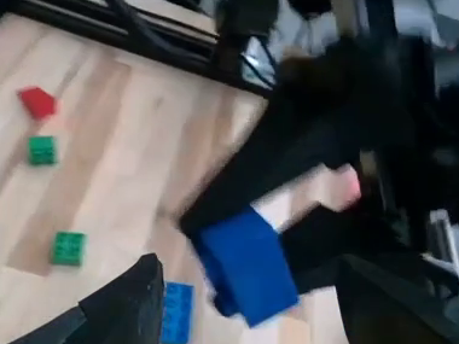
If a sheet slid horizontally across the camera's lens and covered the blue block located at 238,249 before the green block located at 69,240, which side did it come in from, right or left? Right.
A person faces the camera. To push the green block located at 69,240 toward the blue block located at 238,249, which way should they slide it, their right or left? Left.
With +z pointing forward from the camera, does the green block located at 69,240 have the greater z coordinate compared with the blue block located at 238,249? Yes.
